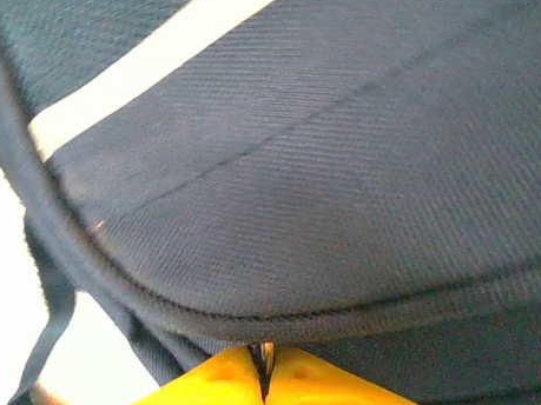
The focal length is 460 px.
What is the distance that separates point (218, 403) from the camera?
71 millimetres

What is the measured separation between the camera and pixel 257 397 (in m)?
0.072

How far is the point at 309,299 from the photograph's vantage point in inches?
3.80

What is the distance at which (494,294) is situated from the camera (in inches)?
3.36

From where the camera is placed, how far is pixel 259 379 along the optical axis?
0.261 feet

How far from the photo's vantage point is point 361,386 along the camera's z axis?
0.074 metres

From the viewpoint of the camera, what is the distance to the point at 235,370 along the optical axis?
3.20 inches

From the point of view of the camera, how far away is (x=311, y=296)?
96mm

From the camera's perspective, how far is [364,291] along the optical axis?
9.3cm
